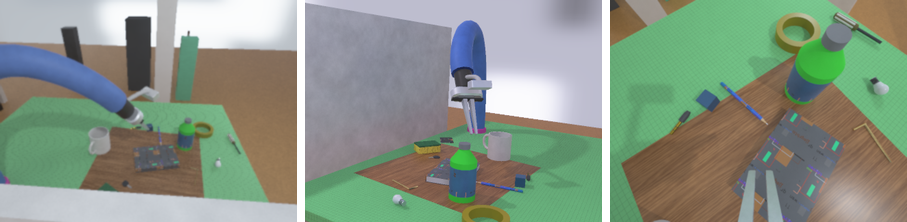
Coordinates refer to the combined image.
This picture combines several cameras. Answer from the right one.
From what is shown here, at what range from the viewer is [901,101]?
0.288 m

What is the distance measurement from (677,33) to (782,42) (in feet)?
0.881

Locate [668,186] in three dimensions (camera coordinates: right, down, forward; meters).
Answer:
(-0.159, 0.134, 0.236)

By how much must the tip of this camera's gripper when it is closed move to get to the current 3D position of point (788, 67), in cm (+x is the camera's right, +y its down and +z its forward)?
(6.8, -16.0, 18.4)

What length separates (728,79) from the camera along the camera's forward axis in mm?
301

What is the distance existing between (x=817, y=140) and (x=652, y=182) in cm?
30.5

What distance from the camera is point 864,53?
0.325 m

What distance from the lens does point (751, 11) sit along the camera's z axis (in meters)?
0.364

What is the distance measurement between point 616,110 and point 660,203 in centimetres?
21.0

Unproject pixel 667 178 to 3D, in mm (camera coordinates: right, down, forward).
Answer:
(-164, 122, 240)

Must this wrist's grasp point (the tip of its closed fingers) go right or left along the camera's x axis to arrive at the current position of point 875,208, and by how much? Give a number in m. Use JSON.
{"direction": "right", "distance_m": 0.198}

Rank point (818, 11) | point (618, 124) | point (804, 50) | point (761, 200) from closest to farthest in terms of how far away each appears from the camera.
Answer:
point (804, 50), point (761, 200), point (618, 124), point (818, 11)

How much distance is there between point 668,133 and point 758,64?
0.790 ft

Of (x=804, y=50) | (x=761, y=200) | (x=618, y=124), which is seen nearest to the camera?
(x=804, y=50)

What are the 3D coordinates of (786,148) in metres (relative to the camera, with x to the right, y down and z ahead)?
(0.049, 0.067, 0.239)

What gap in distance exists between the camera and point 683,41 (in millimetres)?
333

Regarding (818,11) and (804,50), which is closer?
(804,50)

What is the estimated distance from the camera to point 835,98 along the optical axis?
0.288 m

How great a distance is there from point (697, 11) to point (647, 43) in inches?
6.09

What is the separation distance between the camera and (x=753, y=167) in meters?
0.229

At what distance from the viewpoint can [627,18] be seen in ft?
4.058

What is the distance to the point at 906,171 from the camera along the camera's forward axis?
0.246 m

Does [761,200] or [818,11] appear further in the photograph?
[818,11]

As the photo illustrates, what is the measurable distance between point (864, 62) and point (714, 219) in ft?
1.479

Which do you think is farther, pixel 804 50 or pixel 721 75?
pixel 721 75

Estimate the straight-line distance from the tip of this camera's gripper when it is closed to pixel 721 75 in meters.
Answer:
0.241

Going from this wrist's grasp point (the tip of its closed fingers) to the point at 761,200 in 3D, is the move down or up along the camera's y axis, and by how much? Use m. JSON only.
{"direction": "down", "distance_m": 0.085}
